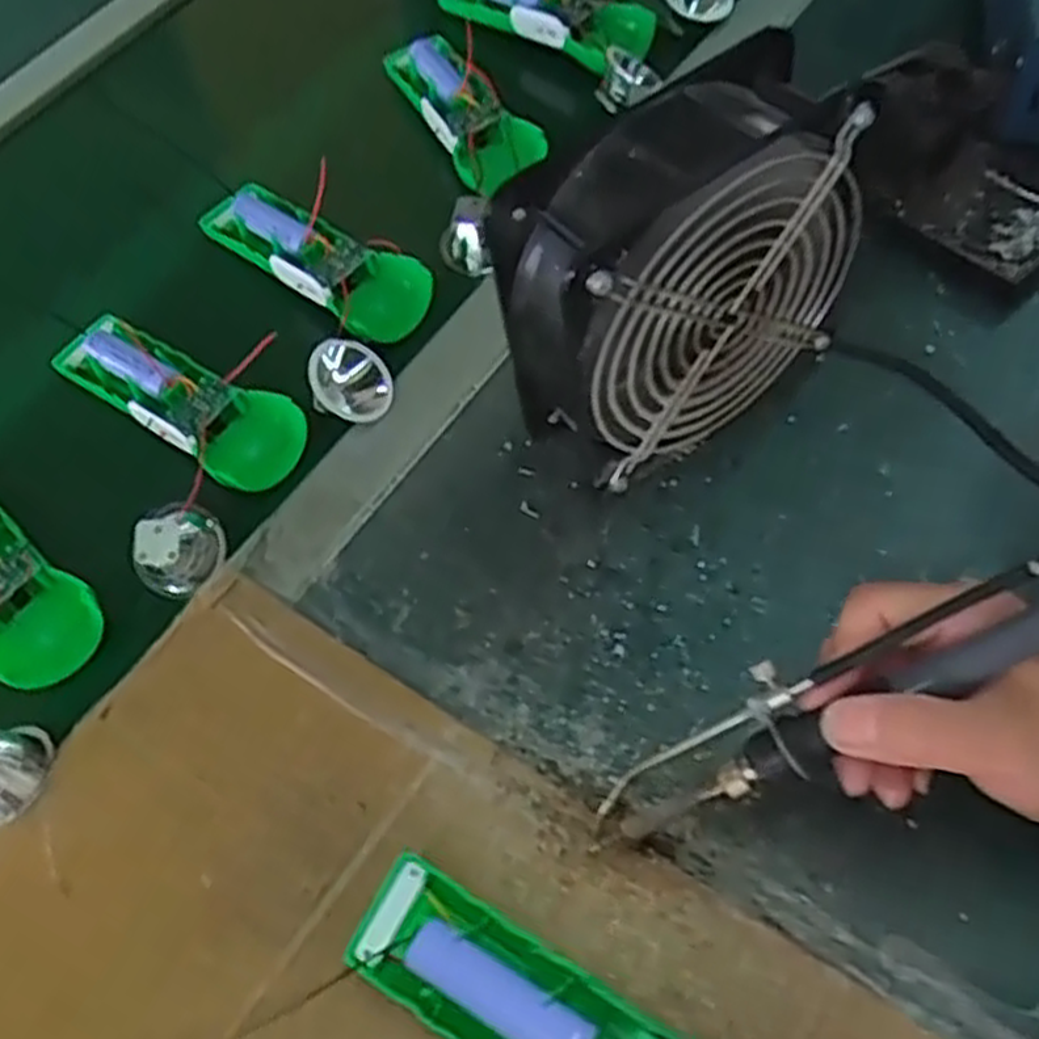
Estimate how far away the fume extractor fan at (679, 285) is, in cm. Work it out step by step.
Endpoints: (508, 336), (874, 114)
Physical span ≈ 18.4 cm
Span in pixels = sqrt((874 - 508)^2 + (336 - 114)^2) = 428 px
Focal length ≈ 990 px
Distance = focal length * physical span / span in pixels = 990 * 18.4 / 428 = 42.6 cm
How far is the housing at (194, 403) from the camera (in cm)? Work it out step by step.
Endpoints: (60, 349), (298, 461)
Physical span ≈ 13.4 cm
Span in pixels = sqrt((298 - 60)^2 + (461 - 349)^2) = 263 px
Distance = focal length * physical span / span in pixels = 990 * 13.4 / 263 = 50.4 cm
